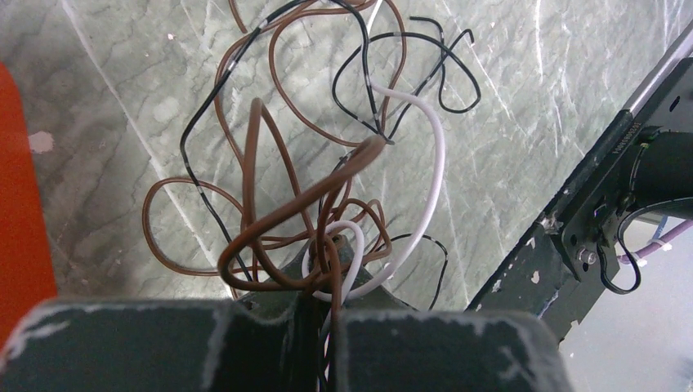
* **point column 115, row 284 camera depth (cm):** 13
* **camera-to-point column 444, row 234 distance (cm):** 21
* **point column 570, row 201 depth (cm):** 26
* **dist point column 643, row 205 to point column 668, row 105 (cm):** 9
